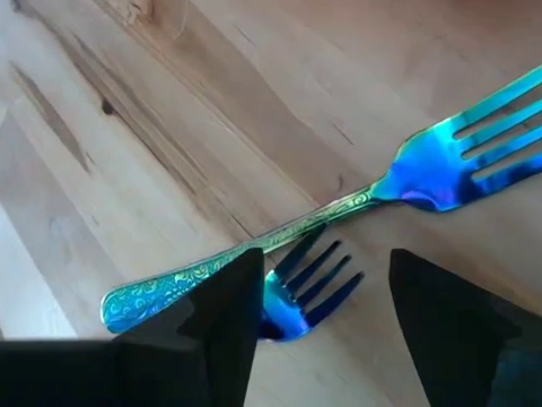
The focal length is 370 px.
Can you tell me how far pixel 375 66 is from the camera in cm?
11.4

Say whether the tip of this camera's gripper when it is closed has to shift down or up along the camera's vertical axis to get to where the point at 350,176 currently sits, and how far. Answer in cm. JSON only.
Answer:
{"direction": "up", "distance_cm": 2.7}

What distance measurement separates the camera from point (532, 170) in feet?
0.291

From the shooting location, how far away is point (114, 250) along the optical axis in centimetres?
17.2

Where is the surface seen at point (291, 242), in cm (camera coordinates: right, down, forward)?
(0.7, 1.3, 12.4)

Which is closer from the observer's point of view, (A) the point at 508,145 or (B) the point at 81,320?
(A) the point at 508,145

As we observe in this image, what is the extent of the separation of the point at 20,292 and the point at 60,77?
11.7 cm

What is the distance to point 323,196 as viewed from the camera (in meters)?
0.122

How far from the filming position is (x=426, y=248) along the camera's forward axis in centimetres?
10.3

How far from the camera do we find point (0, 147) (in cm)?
22.3

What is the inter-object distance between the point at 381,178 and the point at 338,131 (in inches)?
0.84

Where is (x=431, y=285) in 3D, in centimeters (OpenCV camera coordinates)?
(3.6, 1.8, 7.9)

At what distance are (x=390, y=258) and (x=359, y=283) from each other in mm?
12

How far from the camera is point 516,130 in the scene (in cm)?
9.2

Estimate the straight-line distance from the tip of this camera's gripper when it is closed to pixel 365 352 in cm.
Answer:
3.0

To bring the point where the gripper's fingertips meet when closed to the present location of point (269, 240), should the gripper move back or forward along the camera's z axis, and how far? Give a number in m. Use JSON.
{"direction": "forward", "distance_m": 0.020}

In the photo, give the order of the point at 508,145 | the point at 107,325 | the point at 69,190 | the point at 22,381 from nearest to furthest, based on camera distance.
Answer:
the point at 22,381 < the point at 508,145 < the point at 107,325 < the point at 69,190

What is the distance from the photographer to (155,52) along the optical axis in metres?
0.163

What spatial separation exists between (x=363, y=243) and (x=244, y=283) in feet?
0.153

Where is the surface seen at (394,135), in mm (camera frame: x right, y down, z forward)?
(38, -21, 110)

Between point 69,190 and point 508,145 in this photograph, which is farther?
point 69,190

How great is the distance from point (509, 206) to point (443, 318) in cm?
4.1

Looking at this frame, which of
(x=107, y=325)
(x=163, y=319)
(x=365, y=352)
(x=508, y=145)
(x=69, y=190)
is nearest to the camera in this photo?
(x=163, y=319)

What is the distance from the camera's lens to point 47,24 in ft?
0.667

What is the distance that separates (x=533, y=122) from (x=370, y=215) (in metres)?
0.049

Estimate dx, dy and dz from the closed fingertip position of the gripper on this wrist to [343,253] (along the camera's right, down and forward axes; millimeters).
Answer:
(5, -2, 7)

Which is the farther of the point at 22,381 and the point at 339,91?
the point at 339,91
